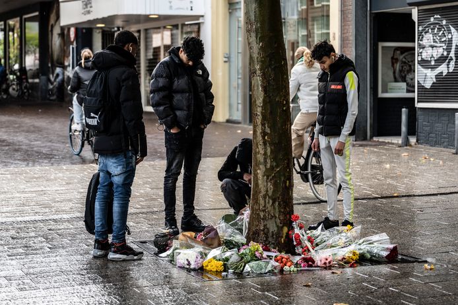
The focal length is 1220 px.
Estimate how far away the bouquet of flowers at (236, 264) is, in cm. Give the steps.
Edges: (238, 254), (229, 271)
Physical size ≈ 15.7 cm
Apparent size = √((238 − 229)² + (271 − 254)²) = 19 px
Depth = focal length × physical size / apparent size = 1220 × 15.7 / 19 = 1008.1 cm
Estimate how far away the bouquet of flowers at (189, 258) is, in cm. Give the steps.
Edges: (173, 258), (205, 258)
Physical size ≈ 25.8 cm
Apparent size = 205 − 173 = 32 px
Depth = focal length × physical size / apparent size = 1220 × 25.8 / 32 = 983.6 cm
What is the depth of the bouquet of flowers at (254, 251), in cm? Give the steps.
Edges: (240, 257), (263, 248)
Physical size ≈ 20.0 cm
Apparent size = √((263 − 240)² + (257 − 248)²) = 25 px
Depth = focal length × physical size / apparent size = 1220 × 20.0 / 25 = 976.0 cm
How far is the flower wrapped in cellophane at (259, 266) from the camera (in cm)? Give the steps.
Edges: (245, 267), (277, 266)
Physical size ≈ 25.7 cm
Apparent size = √((277 − 245)² + (267 − 266)²) = 32 px
Depth = focal length × physical size / apparent size = 1220 × 25.7 / 32 = 979.8 cm
